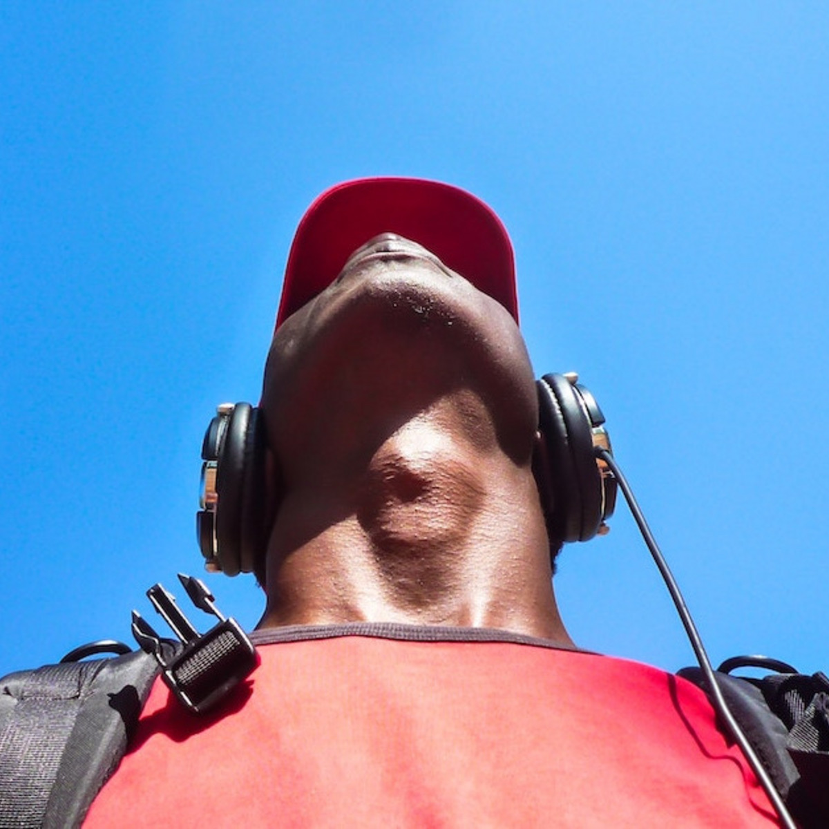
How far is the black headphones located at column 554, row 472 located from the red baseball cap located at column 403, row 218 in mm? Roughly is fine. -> 241 mm
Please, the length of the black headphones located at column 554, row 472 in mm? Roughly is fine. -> 216 mm
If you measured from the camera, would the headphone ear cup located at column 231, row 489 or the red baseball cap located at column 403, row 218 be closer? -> the headphone ear cup
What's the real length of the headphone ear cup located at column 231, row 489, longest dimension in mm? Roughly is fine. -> 89 mm
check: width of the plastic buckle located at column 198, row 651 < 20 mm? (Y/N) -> N
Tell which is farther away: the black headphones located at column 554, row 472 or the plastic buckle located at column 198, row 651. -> the black headphones
